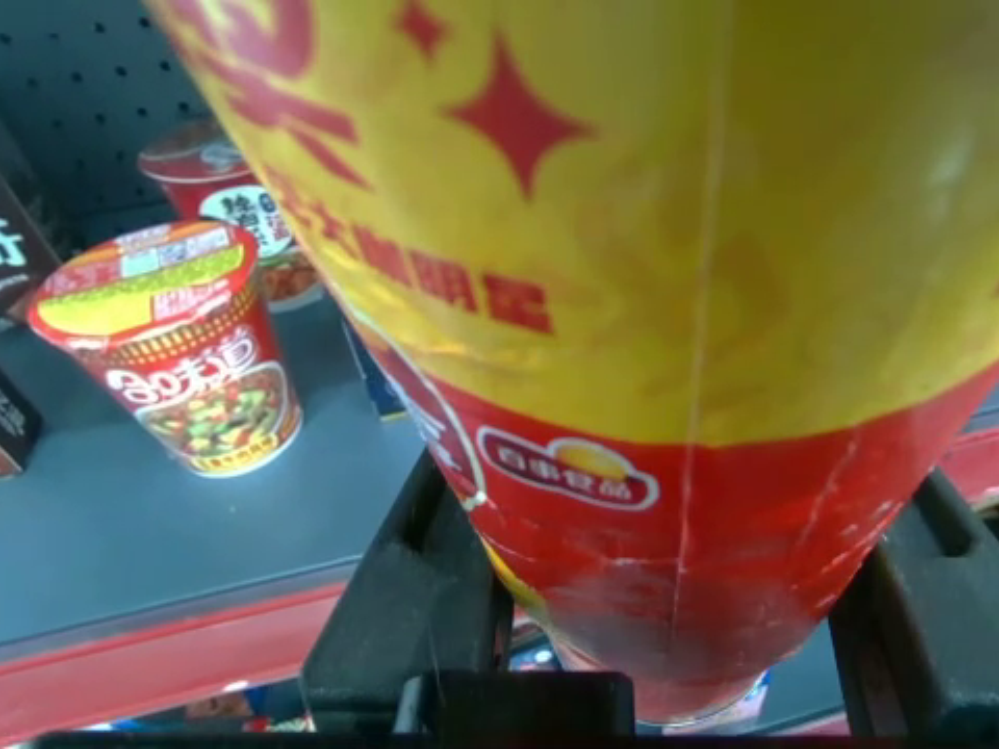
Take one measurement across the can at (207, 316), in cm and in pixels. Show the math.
Real size ~ 8.6 cm
Endpoints: (126, 407), (254, 265)
Size in the image = sqrt((254 - 126)**2 + (407 - 265)**2) = 191 px
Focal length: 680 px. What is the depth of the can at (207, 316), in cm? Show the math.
Distance = focal length * real size / size in the image = 680 * 8.6 / 191 = 30.6 cm
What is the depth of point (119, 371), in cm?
28.4
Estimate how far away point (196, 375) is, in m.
0.30
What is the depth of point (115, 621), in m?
0.30
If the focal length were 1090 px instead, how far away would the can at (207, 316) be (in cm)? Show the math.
Distance = focal length * real size / size in the image = 1090 * 8.6 / 191 = 49.1 cm
